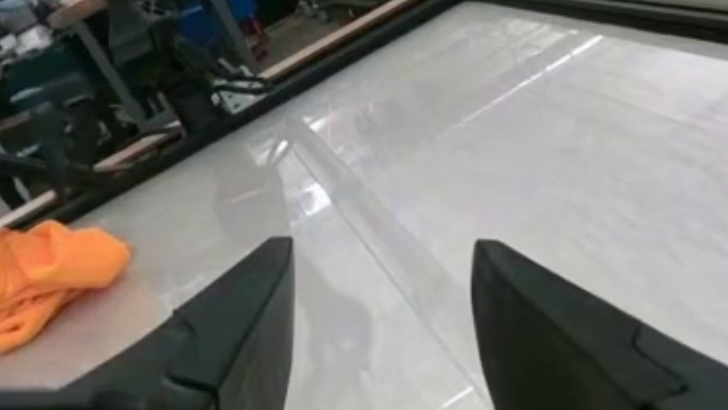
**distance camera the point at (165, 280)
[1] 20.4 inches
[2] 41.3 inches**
[1]

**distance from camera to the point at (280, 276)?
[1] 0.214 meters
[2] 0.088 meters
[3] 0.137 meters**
[2]

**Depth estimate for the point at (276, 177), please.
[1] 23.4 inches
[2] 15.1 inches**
[1]

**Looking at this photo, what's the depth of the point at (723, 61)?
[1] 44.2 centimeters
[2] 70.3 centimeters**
[1]

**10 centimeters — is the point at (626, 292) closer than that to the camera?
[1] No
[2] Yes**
[1]

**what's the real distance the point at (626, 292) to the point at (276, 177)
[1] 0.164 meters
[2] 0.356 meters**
[2]

